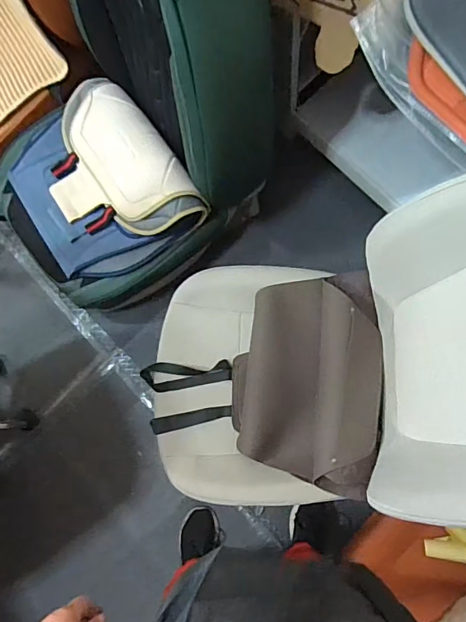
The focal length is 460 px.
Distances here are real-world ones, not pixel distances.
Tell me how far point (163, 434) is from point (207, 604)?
47.6 centimetres

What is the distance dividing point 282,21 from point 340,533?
1157mm

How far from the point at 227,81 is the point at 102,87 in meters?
0.493

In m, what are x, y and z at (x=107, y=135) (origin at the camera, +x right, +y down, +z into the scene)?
(-0.290, -0.404, 1.146)

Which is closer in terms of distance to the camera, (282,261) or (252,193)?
(252,193)

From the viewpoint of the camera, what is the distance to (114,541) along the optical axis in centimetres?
115.9

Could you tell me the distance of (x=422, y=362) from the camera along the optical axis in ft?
2.574

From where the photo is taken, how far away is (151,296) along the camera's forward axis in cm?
130.8

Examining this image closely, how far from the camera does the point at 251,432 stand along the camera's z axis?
916 mm

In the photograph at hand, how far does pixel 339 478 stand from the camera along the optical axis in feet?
2.757

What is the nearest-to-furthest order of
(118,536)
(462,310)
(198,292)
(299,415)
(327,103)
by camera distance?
(462,310) → (299,415) → (198,292) → (118,536) → (327,103)

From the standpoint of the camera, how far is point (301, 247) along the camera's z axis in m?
1.304

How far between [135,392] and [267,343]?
48.2cm

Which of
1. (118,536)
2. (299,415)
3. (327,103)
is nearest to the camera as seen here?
(299,415)

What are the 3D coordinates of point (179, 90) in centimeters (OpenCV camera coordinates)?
(-9.2, -37.8, 85.6)

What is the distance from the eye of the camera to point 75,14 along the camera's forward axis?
109.2cm

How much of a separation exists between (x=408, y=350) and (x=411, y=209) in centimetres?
25.3

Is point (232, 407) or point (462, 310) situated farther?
point (232, 407)

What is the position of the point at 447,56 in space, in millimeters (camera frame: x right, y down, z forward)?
(317, -370, 717)

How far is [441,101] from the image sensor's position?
30.26 inches

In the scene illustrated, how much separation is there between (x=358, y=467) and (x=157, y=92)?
0.917m

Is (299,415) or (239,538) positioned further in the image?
(239,538)

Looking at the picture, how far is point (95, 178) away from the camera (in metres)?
1.164
